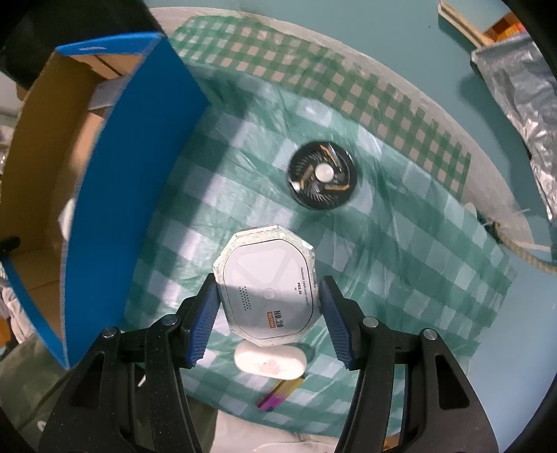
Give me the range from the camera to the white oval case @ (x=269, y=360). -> approx. 17.6 cm
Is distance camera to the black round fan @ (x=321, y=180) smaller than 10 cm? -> no
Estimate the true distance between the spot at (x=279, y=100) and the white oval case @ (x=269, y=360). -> approx. 25.1 cm
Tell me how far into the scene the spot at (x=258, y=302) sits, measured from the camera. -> approx. 10.6 cm
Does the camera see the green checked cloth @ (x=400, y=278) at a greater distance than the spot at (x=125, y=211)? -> yes
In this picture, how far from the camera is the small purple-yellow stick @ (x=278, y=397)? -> approx. 19.7 cm
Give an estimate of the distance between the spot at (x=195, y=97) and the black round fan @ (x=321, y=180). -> approx. 13.4 cm
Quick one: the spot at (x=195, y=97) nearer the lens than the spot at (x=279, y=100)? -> yes
